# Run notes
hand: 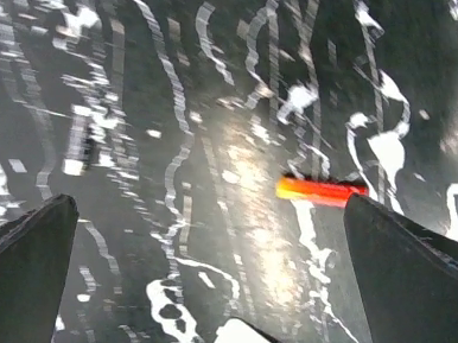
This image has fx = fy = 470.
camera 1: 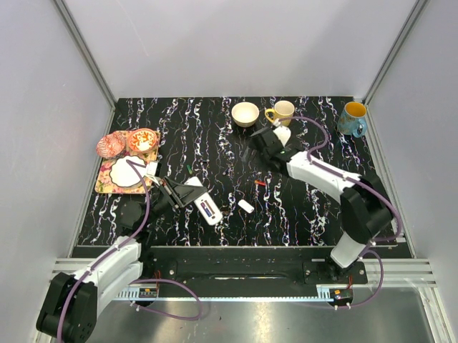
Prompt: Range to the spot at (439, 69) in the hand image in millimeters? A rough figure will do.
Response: approximately 204 millimetres

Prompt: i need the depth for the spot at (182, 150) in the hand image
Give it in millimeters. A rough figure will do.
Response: approximately 255 millimetres

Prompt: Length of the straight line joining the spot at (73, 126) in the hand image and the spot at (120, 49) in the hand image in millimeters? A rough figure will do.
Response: approximately 57 millimetres

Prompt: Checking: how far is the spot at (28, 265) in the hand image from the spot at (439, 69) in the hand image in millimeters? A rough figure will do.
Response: approximately 182 millimetres

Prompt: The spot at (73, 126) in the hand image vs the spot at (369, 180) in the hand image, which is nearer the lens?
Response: the spot at (369, 180) in the hand image

